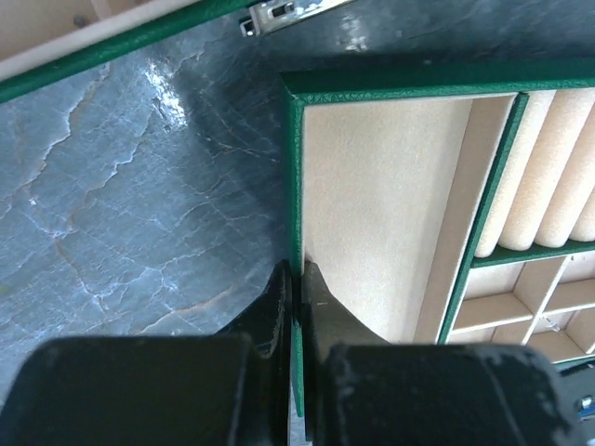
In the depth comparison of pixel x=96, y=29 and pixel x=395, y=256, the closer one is pixel x=96, y=29.
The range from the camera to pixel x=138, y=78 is 12.6cm.
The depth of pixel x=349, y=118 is 12.2cm.
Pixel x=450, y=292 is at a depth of 15.2cm.
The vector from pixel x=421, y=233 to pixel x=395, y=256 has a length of 1.5cm.
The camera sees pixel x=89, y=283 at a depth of 16.4cm.
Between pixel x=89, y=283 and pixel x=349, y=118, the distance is 13.5cm.
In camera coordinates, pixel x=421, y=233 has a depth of 15.1cm.
